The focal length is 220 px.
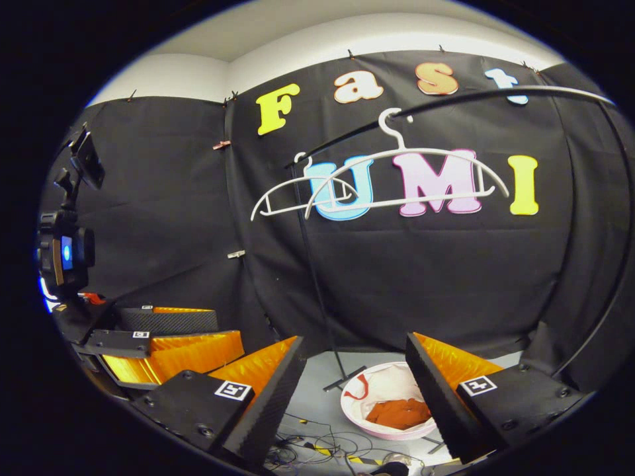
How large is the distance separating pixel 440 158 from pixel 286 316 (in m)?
1.240

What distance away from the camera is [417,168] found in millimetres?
731

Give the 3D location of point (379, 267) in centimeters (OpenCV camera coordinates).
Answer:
(27.9, 15.2, 91.9)

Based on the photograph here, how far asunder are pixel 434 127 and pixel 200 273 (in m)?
1.235

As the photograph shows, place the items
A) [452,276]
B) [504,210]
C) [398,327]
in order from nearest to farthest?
[504,210], [452,276], [398,327]

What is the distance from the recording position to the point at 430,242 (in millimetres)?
791

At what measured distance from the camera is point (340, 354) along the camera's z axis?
1.211 m

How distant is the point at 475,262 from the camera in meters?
0.721

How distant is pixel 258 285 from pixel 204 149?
88.9 centimetres

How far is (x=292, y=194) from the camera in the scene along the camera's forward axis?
3.195 feet

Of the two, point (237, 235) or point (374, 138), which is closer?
point (374, 138)

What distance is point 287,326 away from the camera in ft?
3.962

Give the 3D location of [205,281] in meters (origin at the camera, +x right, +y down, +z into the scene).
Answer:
(-0.539, 0.226, 0.879)

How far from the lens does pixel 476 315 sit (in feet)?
2.545

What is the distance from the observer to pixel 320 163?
2.900 ft

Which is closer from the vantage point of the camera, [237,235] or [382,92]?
[382,92]

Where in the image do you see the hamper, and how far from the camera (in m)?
(356, 396), 0.522 m

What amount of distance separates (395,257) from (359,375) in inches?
22.81
